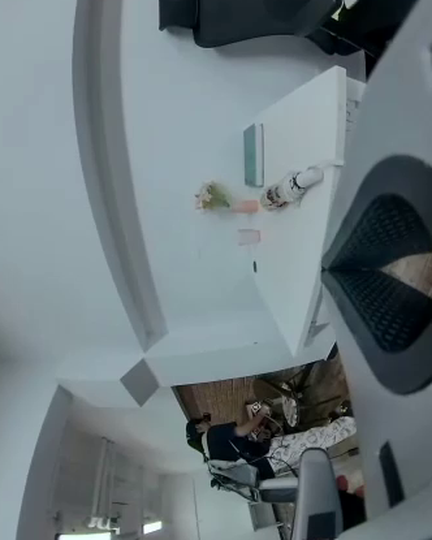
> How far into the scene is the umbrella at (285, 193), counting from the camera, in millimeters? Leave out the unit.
464
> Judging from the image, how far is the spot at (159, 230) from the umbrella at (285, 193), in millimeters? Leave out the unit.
693
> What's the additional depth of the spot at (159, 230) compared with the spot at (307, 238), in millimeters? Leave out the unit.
502
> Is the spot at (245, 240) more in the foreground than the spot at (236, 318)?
Yes
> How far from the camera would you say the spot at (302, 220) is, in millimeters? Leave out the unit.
487
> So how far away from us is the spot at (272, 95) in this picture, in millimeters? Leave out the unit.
696
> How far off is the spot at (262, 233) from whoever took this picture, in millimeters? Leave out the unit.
843
